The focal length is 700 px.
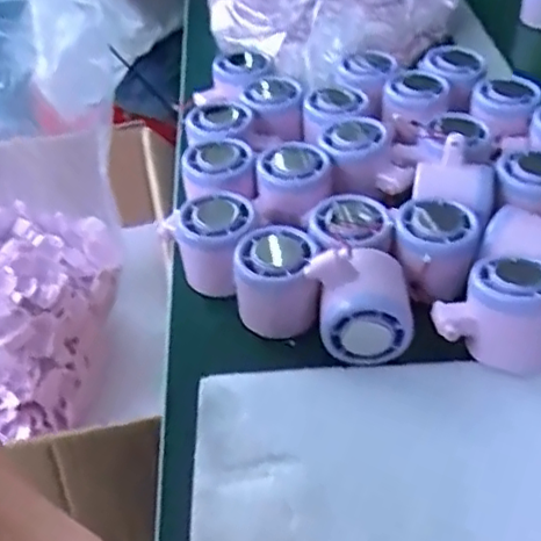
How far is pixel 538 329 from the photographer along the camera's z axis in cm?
41.2

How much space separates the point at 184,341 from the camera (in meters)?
0.483

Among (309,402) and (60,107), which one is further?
(60,107)

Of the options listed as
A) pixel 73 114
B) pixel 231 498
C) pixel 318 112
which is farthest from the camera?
pixel 73 114

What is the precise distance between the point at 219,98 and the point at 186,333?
259mm

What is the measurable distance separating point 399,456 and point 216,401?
0.377 ft

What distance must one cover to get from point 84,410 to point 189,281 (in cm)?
24.0

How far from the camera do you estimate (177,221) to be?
1.628 ft

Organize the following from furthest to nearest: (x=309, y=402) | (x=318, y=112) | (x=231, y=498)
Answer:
1. (x=318, y=112)
2. (x=309, y=402)
3. (x=231, y=498)

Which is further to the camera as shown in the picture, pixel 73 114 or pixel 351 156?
pixel 73 114

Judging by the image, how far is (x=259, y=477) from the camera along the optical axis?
1.256ft

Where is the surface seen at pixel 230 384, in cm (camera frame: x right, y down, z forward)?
(-2.5, 7.1, 43.4)

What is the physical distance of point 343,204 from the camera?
491 mm

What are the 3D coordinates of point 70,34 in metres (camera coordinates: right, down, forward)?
(-0.323, -0.381, 1.141)

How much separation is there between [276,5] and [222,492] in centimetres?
55.3

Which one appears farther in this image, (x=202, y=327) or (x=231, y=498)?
(x=202, y=327)

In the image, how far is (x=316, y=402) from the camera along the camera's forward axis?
423mm

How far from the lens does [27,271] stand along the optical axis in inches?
24.25

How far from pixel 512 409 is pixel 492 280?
7.7 cm

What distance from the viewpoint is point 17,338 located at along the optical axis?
59.0 centimetres

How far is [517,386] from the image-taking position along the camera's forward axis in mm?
408

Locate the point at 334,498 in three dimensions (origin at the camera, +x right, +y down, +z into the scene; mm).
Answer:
(35, 122, 374)

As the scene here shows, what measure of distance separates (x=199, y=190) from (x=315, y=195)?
87mm
